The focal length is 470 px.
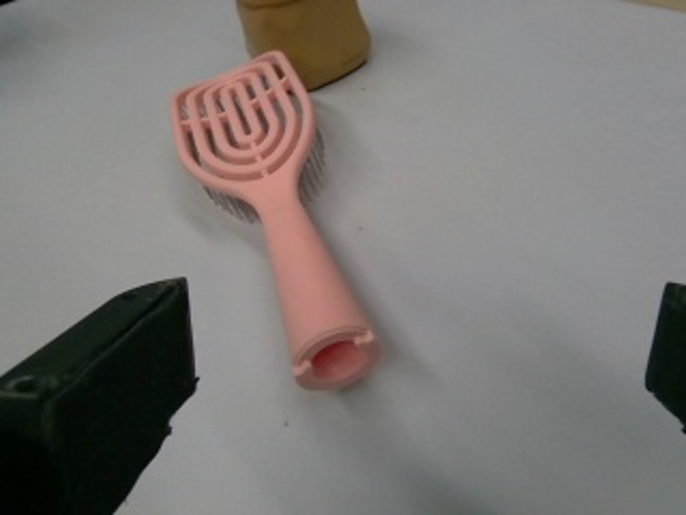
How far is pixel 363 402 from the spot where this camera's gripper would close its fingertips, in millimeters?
77

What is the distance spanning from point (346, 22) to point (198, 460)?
26.3 cm

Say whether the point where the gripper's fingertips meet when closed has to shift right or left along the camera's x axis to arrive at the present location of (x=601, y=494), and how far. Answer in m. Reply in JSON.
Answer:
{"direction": "right", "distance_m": 0.063}

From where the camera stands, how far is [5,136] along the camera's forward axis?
13.68 inches

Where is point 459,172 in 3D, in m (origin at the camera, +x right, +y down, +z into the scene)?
(0.061, -0.044, 0.240)

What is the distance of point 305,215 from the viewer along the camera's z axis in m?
0.21

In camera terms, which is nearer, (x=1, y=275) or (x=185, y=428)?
(x=185, y=428)

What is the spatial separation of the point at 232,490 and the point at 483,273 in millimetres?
127

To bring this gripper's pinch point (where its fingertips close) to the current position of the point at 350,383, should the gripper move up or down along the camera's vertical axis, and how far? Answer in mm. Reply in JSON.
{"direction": "down", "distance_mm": 39}

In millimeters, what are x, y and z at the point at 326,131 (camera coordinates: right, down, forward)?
(-9, -76, 283)

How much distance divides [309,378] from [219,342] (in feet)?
0.20

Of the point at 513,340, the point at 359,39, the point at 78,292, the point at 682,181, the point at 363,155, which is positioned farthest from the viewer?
the point at 359,39

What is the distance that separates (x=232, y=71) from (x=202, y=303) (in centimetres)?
15.0

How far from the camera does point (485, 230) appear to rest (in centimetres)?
21.2

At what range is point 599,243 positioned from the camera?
7.66 inches

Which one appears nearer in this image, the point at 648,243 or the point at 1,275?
the point at 648,243

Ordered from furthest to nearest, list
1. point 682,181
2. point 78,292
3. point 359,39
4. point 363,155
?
1. point 359,39
2. point 363,155
3. point 78,292
4. point 682,181

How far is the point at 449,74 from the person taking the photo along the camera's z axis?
301mm

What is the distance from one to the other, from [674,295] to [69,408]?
0.09 metres

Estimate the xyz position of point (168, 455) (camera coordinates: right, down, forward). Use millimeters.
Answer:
(-63, 72, 173)

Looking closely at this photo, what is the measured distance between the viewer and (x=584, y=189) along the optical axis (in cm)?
21.6

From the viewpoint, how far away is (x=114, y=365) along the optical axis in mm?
68

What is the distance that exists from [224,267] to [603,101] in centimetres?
22.6

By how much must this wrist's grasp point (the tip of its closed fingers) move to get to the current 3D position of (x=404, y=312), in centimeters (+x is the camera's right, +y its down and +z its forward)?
(1.0, 1.6, 8.1)

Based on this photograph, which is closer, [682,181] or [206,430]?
[206,430]

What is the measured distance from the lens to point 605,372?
0.525 feet

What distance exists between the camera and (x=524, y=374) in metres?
0.17
